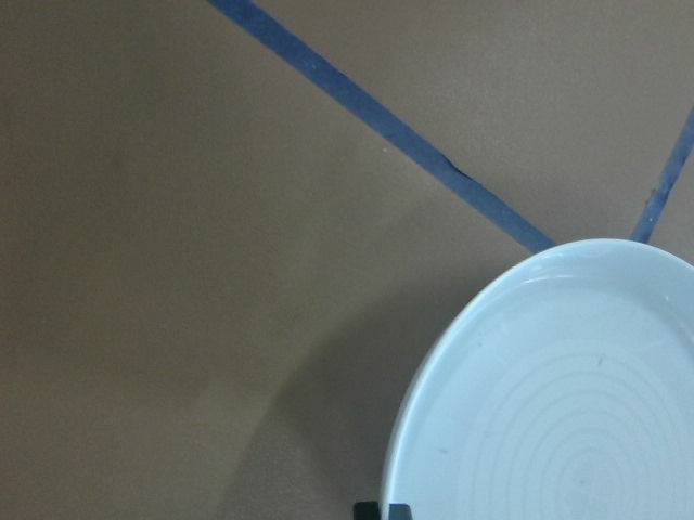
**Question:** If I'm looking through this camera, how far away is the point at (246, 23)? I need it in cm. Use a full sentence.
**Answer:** The range from the camera to the point at (246, 23) is 17.3 centimetres.

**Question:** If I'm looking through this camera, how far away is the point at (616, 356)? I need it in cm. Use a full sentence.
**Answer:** The camera sees the point at (616, 356) at a depth of 20.3 centimetres.

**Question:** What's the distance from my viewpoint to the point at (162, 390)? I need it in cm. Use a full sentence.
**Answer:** Seen from the camera, the point at (162, 390) lies at a depth of 16.7 centimetres.

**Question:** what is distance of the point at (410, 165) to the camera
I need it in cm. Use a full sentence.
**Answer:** The estimated depth of the point at (410, 165) from the camera is 19.5 centimetres.

